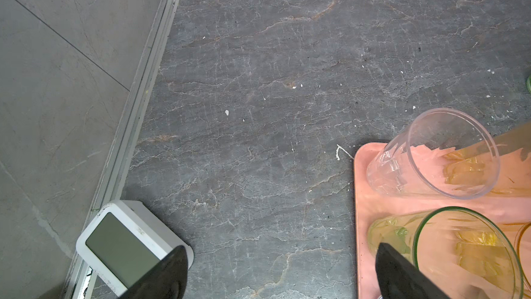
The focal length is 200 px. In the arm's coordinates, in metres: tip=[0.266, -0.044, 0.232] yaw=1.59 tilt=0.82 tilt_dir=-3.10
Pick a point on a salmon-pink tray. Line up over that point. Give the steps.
Salmon-pink tray: at (374, 205)
Going straight down, the gripper lands at: (284, 235)
Error right in the picture ≈ 0.137 m
Error up in the picture ≈ 0.038 m
Picture right, in the arm's axes = (cos(yaw), sin(yaw)) = (cos(1.59), sin(1.59)) = (-0.019, 1.000)
Picture up, in the arm's axes = (-sin(yaw), cos(yaw)) = (-1.000, -0.019)
Move = error right × picture right + error up × picture up = 0.137 × (-0.019, 1.000) + 0.038 × (-1.000, -0.019) = (-0.041, 0.136) m
New position = tip + move = (0.266, -0.044) + (-0.041, 0.136) = (0.225, 0.092) m
Distance to move = √((-0.041)² + 0.136²) = 0.142 m
Lined up before moving (within 0.02 m)? 0.142 ≥ 0.02, so no
